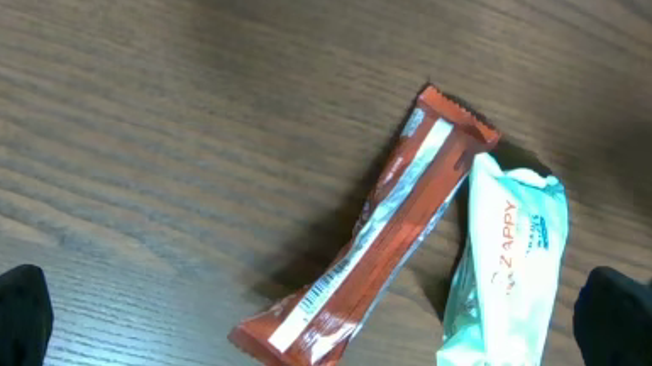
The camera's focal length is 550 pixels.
Q: Which way should the end effector shift to line up with the packet at (498, 312), left or right?
A: right
Q: How far does the packet at (498, 312) lie from the point of view of this shot? Answer in mm. Digits only.
A: 262
Q: Horizontal and vertical move so the jaws point at the red-orange snack bar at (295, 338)? Answer in mm. Digits only. Count right and up as positive.
A: -7, -139
Q: how far do I still have to push forward to be even with the red-orange snack bar
Answer in mm. Digits only.
A: 111
